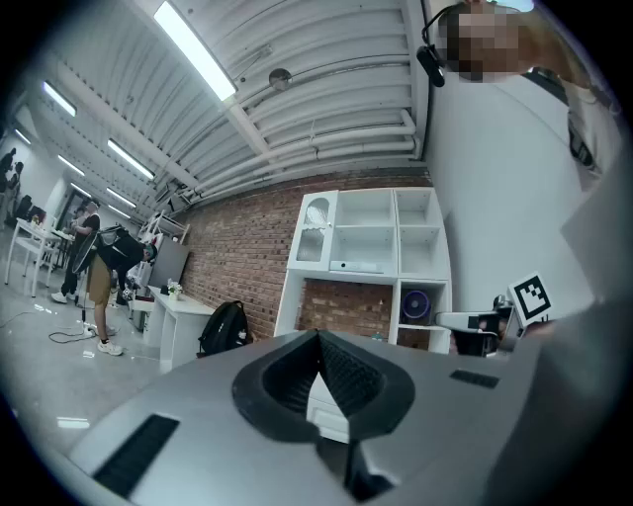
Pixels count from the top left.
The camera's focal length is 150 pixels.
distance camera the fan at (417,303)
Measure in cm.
70.4cm.
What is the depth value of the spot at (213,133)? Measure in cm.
160.9cm.
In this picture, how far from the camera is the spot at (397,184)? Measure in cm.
135.1cm.
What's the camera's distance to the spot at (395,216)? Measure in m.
0.897m.
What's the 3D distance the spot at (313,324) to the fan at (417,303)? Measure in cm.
80.0cm.
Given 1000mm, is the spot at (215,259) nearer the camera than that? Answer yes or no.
No.
